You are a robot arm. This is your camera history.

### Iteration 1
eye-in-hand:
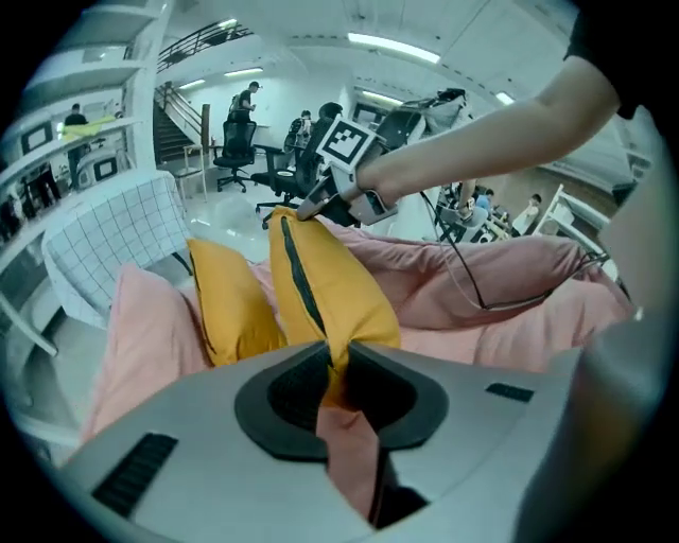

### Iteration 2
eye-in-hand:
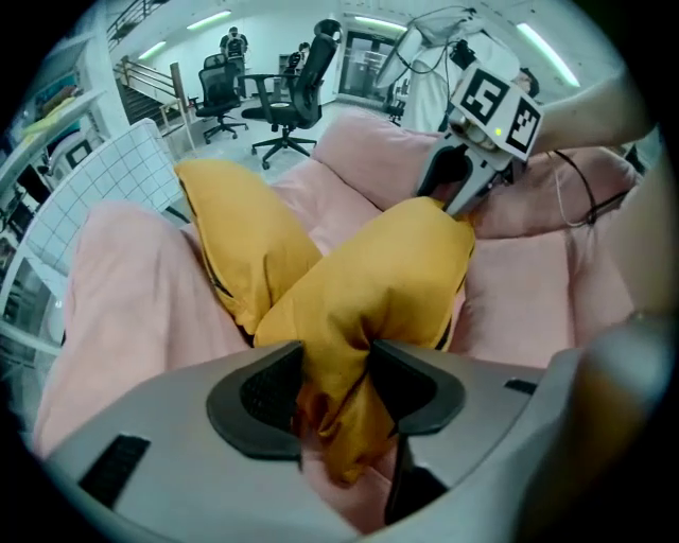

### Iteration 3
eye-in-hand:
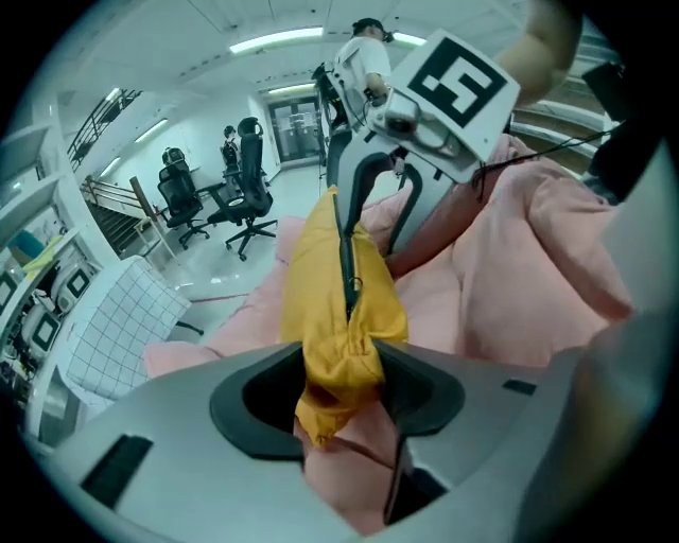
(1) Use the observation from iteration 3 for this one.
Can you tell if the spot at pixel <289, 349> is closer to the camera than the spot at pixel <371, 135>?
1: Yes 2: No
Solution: 1
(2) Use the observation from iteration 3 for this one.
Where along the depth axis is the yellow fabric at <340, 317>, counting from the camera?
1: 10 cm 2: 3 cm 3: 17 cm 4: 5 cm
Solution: 1
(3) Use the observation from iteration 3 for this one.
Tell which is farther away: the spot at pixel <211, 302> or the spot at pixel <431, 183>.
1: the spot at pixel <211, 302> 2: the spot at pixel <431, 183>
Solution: 1
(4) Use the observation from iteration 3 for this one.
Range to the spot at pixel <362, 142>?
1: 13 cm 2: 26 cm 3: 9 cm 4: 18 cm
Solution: 1
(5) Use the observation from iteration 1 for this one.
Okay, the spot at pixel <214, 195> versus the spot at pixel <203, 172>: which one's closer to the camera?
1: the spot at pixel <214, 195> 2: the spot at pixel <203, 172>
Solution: 2
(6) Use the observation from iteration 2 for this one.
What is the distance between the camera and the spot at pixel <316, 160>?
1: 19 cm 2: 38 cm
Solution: 2
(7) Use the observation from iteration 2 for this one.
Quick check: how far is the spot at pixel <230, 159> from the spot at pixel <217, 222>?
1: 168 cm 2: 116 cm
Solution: 1
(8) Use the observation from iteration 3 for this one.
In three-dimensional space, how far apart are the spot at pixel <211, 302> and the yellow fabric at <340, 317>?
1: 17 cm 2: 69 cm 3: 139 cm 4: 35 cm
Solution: 3
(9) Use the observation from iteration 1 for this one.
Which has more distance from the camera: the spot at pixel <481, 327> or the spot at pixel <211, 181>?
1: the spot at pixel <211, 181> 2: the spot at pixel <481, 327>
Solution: 1
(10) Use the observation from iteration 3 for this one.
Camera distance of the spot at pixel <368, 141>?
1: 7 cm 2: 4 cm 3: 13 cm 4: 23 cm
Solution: 3
